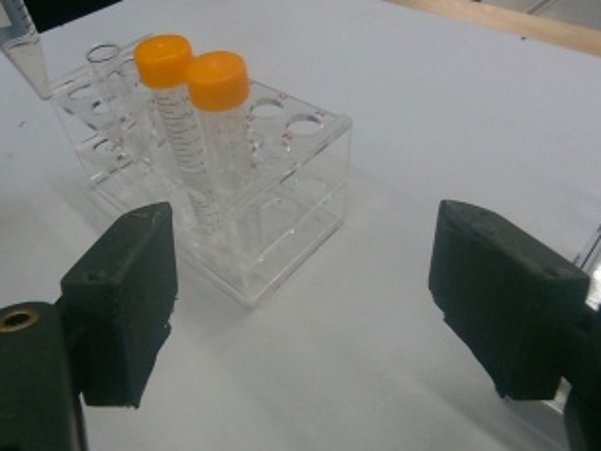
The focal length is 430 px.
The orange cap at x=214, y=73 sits 5.4 inches from the camera.
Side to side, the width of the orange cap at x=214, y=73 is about 0.8 inches.
